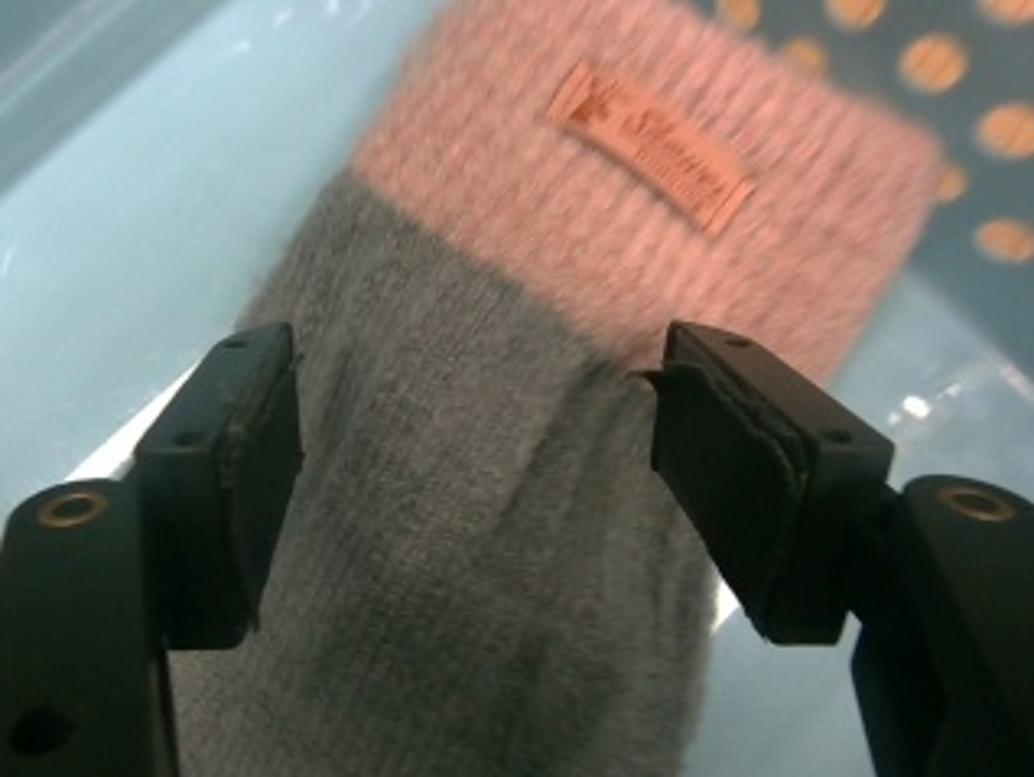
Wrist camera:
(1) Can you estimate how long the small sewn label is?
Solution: 0.039 metres
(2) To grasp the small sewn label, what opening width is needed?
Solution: 0.013 metres
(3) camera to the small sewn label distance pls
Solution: 0.130 metres
